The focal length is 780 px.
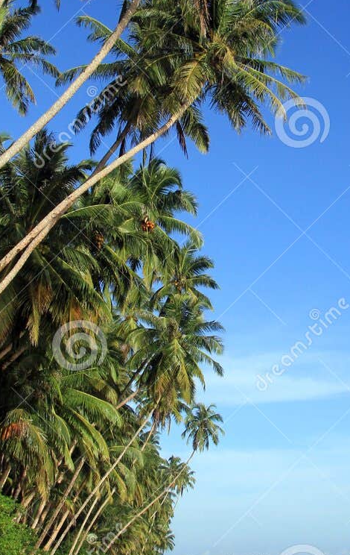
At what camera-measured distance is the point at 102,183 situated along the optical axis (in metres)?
27.3

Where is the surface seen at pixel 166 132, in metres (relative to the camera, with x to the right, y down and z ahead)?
(-0.24, -4.08, 21.79)

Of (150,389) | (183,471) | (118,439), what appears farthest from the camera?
(183,471)

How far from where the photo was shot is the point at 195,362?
39900mm

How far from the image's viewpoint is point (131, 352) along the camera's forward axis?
43.0 meters

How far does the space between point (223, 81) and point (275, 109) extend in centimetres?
194

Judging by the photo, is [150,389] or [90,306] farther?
[150,389]

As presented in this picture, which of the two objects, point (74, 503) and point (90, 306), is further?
point (74, 503)

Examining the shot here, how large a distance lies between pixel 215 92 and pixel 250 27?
2.13m

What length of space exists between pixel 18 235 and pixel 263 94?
28.7 ft

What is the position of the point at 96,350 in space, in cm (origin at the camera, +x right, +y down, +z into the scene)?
(-296, 272, 2958)

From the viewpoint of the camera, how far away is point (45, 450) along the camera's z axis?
2638 cm

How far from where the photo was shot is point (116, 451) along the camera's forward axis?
4032 cm

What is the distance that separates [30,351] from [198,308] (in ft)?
51.8

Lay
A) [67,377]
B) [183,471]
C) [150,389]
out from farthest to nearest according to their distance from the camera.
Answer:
[183,471] → [150,389] → [67,377]

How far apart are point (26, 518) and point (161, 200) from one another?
16040 mm

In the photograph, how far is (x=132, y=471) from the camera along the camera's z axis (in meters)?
42.9

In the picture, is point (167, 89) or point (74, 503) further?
point (74, 503)

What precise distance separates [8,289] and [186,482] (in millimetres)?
56280

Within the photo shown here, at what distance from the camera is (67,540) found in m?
49.1

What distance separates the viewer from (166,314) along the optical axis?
39443 mm

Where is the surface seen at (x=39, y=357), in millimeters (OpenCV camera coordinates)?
(-4705, 2756, 27224)

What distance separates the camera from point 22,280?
2479cm
